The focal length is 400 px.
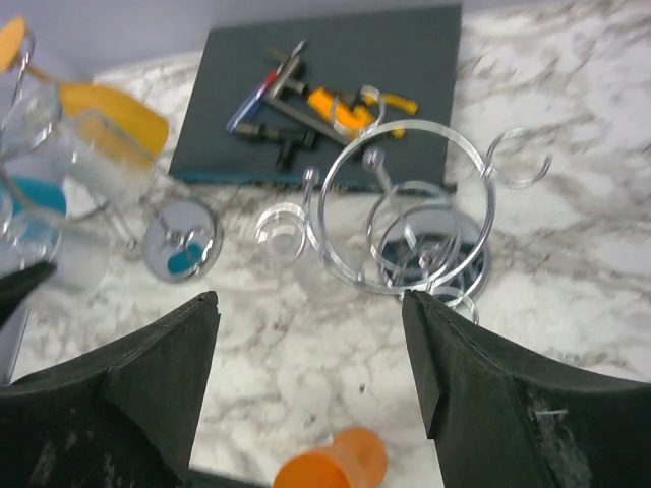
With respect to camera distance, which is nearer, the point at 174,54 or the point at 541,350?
the point at 541,350

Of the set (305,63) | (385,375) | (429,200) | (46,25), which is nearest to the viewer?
(385,375)

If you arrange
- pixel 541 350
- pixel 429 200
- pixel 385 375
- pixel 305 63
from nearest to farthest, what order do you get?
1. pixel 541 350
2. pixel 385 375
3. pixel 429 200
4. pixel 305 63

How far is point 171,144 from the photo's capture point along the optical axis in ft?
2.427

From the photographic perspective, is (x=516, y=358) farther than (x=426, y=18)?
No

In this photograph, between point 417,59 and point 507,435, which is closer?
point 507,435

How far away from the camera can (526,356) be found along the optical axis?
0.084 meters

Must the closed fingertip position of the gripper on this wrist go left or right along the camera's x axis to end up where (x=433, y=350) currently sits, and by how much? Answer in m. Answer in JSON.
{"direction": "right", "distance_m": 0.036}

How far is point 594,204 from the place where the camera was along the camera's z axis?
0.494 metres

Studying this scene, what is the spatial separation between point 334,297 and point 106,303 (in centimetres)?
41.7

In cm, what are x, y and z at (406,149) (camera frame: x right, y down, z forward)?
(10.6, -13.2, 54.2)

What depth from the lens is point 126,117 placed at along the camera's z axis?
1.458ft

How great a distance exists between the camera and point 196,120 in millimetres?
674

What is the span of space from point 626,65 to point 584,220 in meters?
0.223

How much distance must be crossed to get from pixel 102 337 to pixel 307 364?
1.244 feet

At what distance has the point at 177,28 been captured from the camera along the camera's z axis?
2.411 feet

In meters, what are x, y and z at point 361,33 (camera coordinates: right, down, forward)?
(0.051, -0.332, 0.614)

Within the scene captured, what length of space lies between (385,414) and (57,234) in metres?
0.419

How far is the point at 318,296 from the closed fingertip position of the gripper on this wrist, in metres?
0.430

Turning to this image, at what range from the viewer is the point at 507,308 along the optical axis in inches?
19.52

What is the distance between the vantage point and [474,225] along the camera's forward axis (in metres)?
0.522

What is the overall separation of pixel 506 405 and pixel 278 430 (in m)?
0.537

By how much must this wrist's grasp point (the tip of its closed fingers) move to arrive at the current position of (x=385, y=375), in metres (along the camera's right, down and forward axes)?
(0.079, 0.149, 0.372)

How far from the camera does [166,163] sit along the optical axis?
731mm

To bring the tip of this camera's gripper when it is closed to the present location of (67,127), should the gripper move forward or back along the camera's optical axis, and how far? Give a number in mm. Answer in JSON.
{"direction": "forward", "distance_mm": 213}

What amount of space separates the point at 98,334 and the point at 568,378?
766mm

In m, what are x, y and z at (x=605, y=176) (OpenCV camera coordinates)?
(0.350, -0.089, 0.499)
